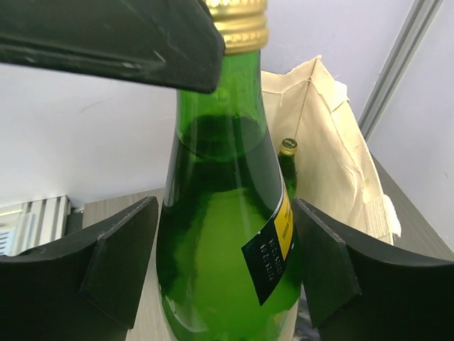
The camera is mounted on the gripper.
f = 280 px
[request] In which horizontal direction must the canvas bag at x=308, y=109 be translated to be centred in the frame?
[reply] left
[request] The bottle at x=229, y=253 is the target. Which way does the canvas bag at x=308, y=109 have to move in the image to reach it, right or left?
[reply] left
[request] Moving the canvas bag at x=308, y=109 so it sits at the bottle at x=229, y=253: farther from the camera, or closer to the camera?
[reply] closer
[request] Moving the bottle at x=229, y=253 toward the canvas bag at x=308, y=109: up or down, as seen in the picture?
[reply] up
